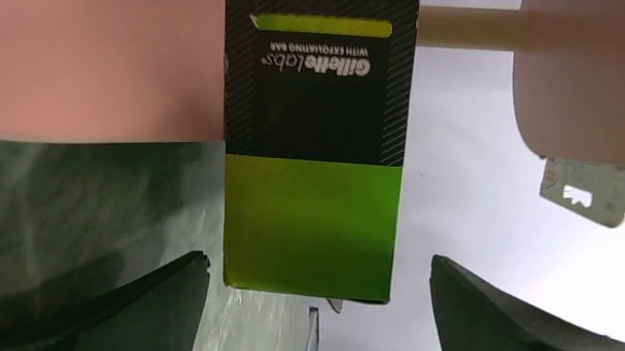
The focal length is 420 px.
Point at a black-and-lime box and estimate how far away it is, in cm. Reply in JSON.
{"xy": [322, 24], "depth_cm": 12.0}
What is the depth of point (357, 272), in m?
0.136
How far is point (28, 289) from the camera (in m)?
0.094
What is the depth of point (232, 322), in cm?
24.5
